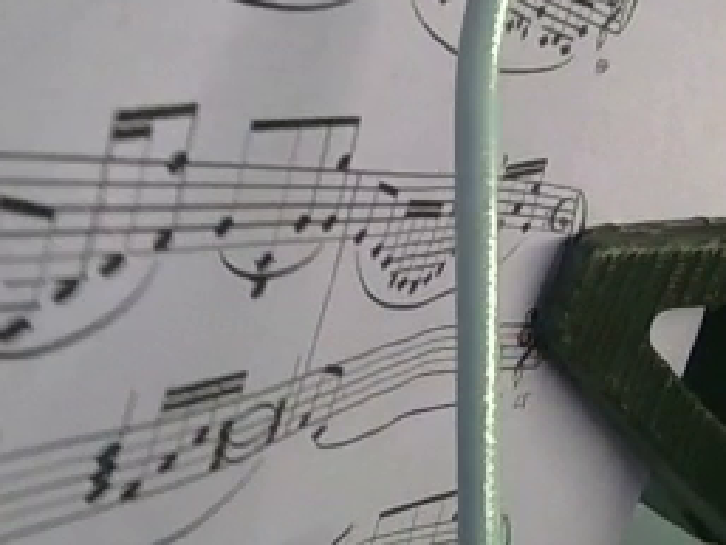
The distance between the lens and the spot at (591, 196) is 14 centimetres.
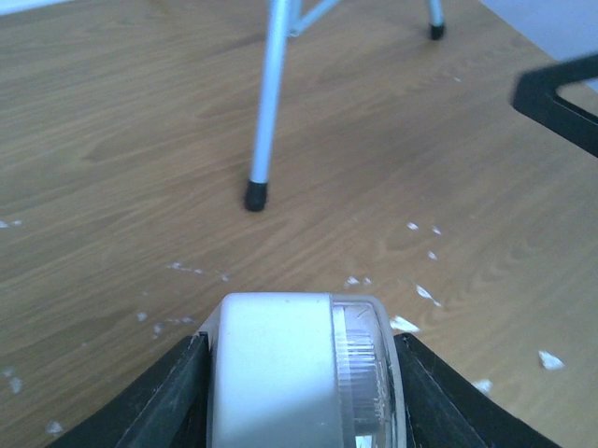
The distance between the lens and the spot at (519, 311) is 30 centimetres.
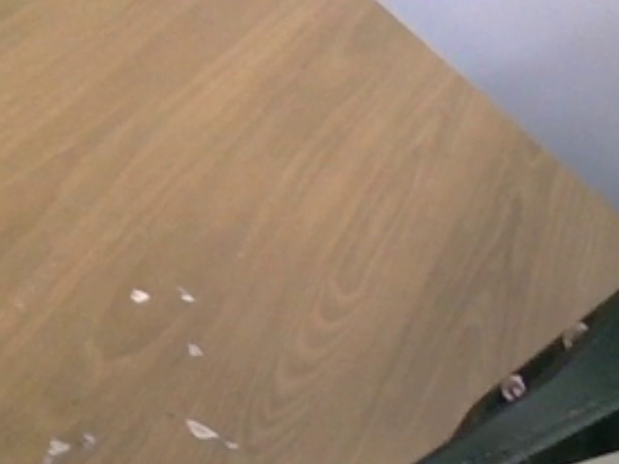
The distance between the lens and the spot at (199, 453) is 33 centimetres.
